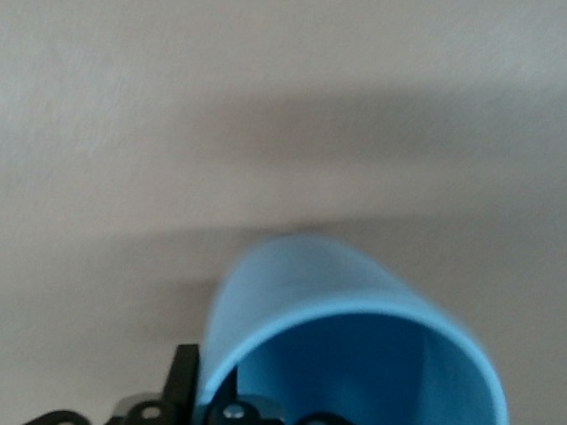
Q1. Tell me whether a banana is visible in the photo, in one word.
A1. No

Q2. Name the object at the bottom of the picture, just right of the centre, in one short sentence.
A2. It looks like a blue cup.

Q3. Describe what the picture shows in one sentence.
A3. A blue cup tipped with its open end toward the camera is next to black gripper parts, in front of a plain, pale surface with soft shadows.

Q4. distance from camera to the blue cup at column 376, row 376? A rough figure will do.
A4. Approx. 20 cm

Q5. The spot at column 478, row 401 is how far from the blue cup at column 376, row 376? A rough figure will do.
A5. Approx. 5 cm

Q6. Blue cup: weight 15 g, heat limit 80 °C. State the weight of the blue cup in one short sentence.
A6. The blue cup weighs 15 g.

